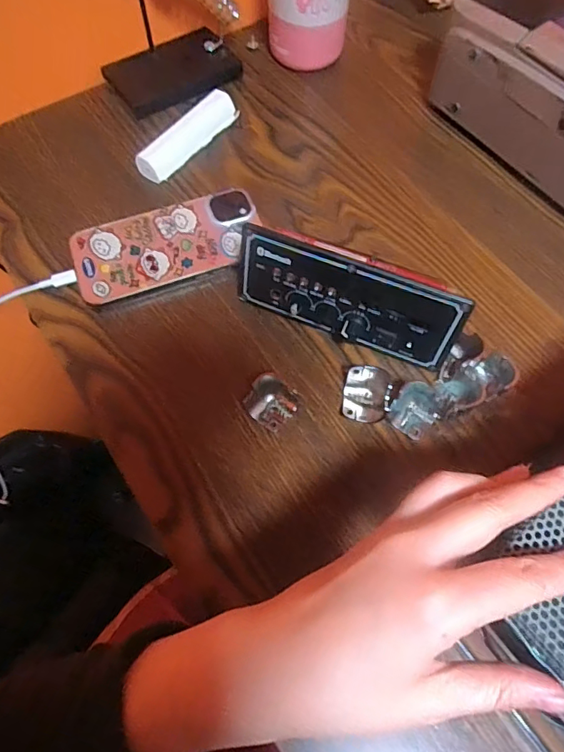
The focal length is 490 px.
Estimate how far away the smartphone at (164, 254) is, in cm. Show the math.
Opposite edges: (74, 272), (259, 219)
Physical size across the line of sight ~ 14.6 cm
Size in pixels = sqrt((259 - 74)**2 + (272 - 219)**2) = 192 px
Depth = focal length * physical size / size in pixels = 490 * 14.6 / 192 = 37.3 cm
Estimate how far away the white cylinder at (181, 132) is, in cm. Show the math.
Opposite edges: (141, 175), (231, 99)
Physical size across the line of sight ~ 10.1 cm
Size in pixels = sqrt((231 - 141)**2 + (175 - 99)**2) = 118 px
Depth = focal length * physical size / size in pixels = 490 * 10.1 / 118 = 41.9 cm
